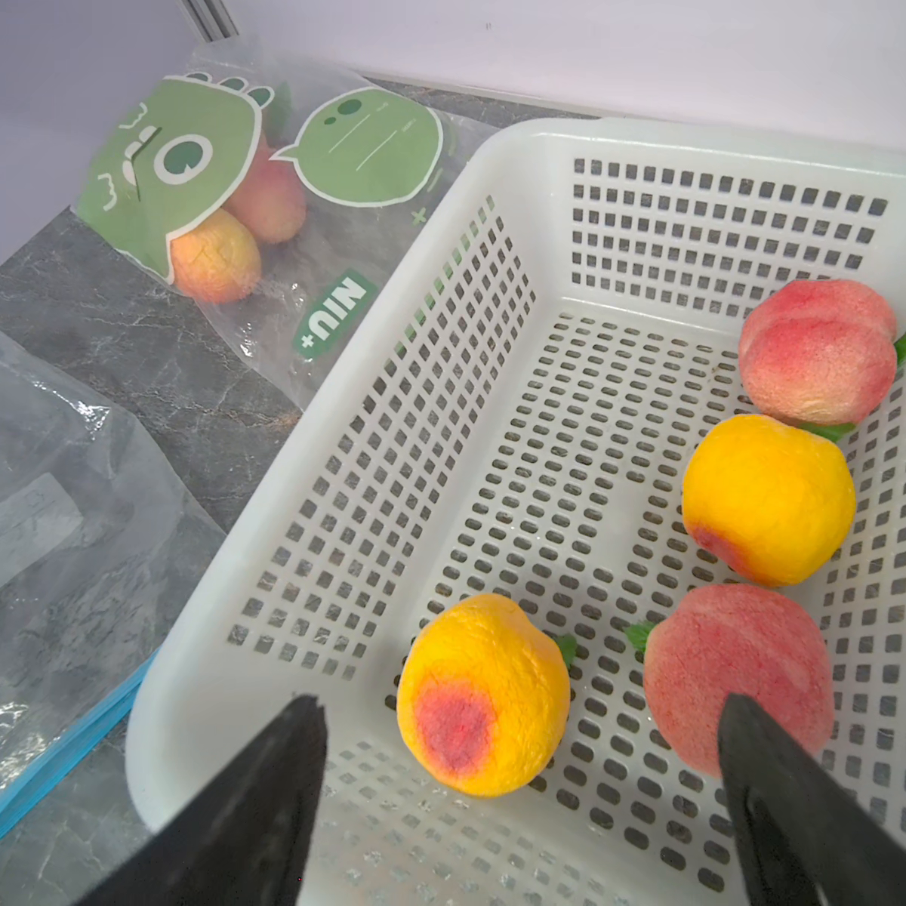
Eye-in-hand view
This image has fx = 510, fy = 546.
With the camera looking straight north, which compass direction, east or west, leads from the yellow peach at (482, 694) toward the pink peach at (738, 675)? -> East.
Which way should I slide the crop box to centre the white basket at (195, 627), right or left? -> Left.
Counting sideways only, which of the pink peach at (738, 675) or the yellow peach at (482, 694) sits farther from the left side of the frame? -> The pink peach.
